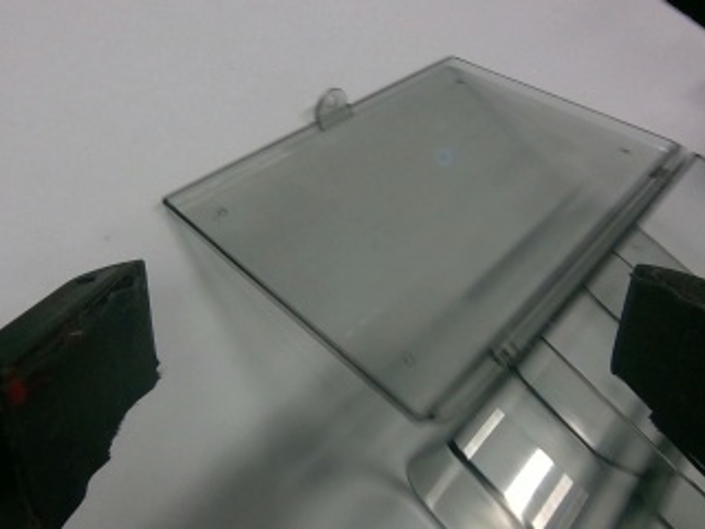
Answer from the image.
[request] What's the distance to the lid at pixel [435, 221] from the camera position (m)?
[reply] 0.211
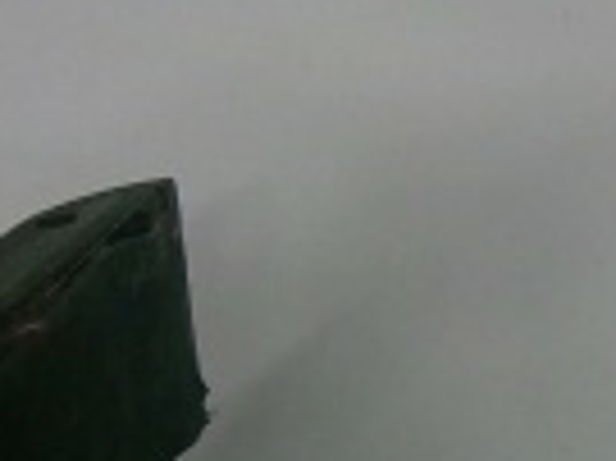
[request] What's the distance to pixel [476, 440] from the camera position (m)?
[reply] 0.110
